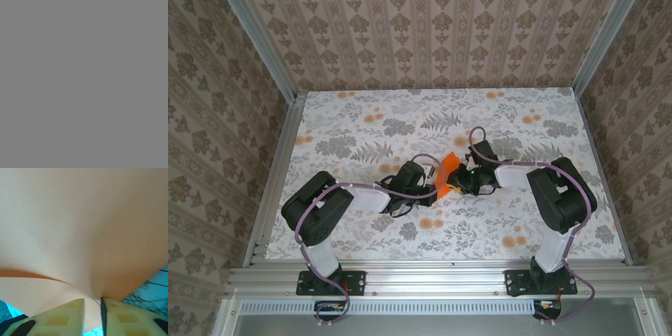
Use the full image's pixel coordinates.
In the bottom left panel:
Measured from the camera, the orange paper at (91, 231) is 7.0 cm away.
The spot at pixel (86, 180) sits 5.9 cm from the camera.
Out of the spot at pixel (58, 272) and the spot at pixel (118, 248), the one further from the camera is the spot at pixel (58, 272).
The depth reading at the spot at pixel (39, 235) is 8.6 cm.
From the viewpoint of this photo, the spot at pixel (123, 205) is 5.6 cm away.
